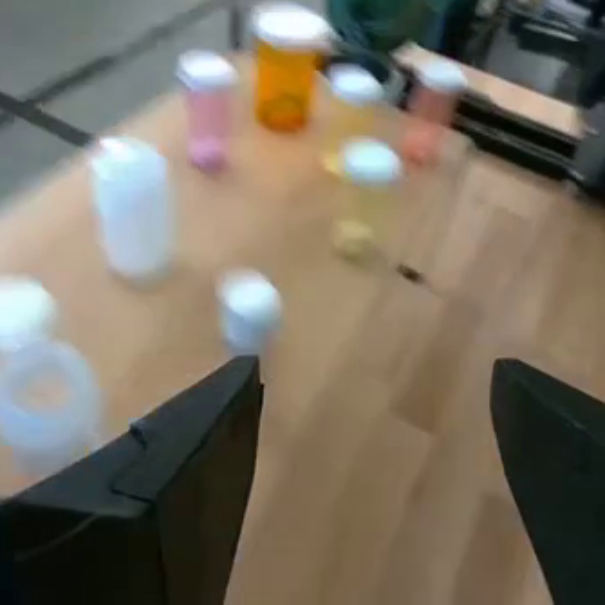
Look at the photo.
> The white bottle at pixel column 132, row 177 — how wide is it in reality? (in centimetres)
3.4 cm
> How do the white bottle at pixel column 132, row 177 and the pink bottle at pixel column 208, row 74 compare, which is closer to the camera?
the white bottle
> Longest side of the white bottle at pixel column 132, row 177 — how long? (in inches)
2.7 in
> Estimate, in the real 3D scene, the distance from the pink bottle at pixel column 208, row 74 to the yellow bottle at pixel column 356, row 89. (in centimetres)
8.0 cm
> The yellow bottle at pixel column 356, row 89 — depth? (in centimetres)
32.0 cm
